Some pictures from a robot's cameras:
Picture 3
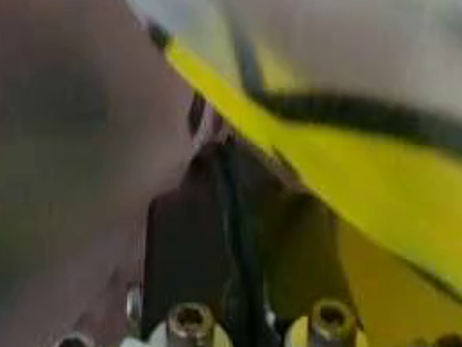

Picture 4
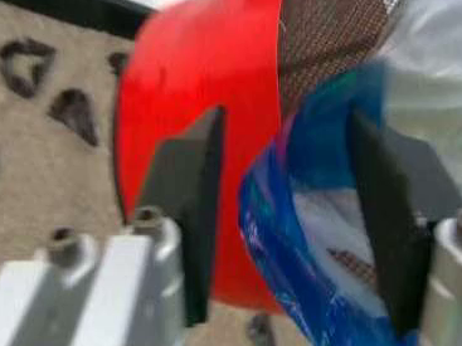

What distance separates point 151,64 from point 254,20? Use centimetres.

about 8.5 cm

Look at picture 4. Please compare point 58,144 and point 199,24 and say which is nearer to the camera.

point 199,24

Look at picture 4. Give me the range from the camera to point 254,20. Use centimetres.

about 19.4 cm

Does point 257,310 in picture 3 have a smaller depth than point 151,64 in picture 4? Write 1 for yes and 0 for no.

1

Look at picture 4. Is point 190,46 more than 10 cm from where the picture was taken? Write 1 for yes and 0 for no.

1

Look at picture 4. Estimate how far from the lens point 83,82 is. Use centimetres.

about 50.1 cm

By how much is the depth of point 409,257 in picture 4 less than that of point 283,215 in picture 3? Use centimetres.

2.5 cm

